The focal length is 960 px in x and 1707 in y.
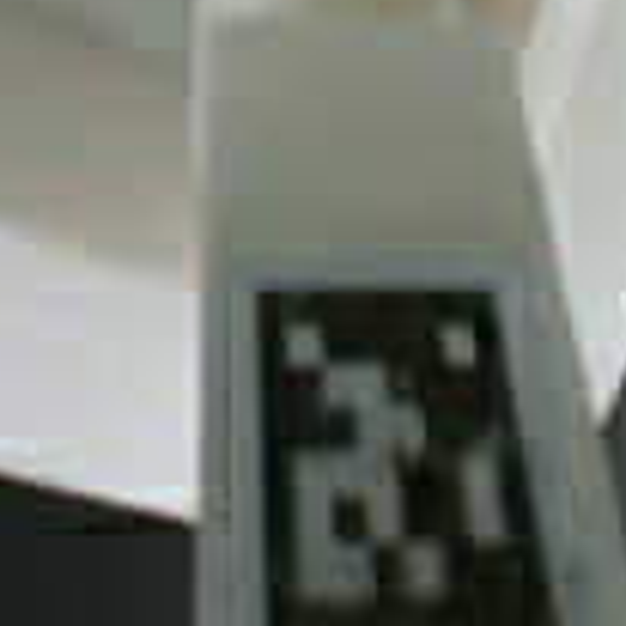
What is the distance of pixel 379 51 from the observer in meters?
0.092

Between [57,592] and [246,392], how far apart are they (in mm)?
129

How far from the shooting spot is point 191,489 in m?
0.136

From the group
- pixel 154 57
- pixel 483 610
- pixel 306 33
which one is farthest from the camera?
pixel 154 57

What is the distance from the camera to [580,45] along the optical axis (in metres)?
0.108

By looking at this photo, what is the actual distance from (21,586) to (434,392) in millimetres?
136

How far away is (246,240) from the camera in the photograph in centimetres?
8.0

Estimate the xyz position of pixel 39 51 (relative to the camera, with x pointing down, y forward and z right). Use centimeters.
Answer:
(-2.0, 12.8, -3.7)

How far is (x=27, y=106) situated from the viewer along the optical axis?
12.3 centimetres

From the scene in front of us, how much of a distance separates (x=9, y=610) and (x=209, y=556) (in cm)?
13.8

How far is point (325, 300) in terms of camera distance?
0.255ft

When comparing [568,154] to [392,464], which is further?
[568,154]

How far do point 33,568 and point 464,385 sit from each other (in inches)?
5.22

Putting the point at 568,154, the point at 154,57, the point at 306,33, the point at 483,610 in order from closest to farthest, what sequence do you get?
the point at 483,610
the point at 306,33
the point at 568,154
the point at 154,57

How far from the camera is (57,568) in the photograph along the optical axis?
0.615 ft

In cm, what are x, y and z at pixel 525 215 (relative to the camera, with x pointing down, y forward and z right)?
(-0.5, 8.4, 1.8)

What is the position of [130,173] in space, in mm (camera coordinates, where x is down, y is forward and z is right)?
(-10, 124, -24)

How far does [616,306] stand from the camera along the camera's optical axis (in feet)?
0.409

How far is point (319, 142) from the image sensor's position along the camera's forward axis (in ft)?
0.281

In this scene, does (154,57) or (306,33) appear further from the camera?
(154,57)

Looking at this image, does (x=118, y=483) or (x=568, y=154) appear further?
(x=118, y=483)

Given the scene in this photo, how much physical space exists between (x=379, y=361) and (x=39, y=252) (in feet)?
0.186

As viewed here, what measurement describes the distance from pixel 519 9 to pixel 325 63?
31mm
